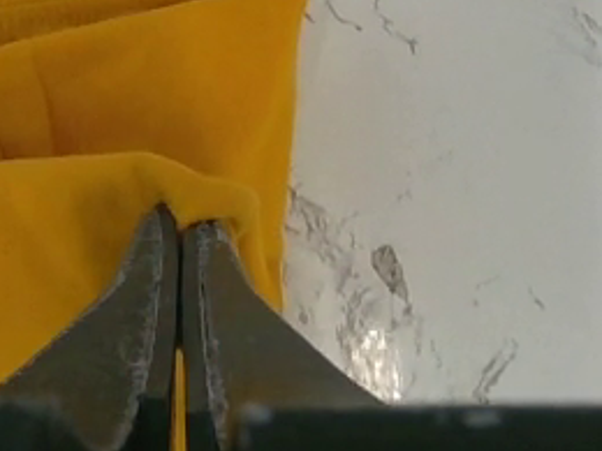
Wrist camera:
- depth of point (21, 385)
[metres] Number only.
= 0.082
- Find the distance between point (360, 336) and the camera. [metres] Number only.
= 0.255
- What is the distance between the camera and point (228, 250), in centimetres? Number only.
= 12.7
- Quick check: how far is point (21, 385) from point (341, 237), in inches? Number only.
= 6.9
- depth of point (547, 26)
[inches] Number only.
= 10.2
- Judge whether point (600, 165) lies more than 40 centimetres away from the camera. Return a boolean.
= false
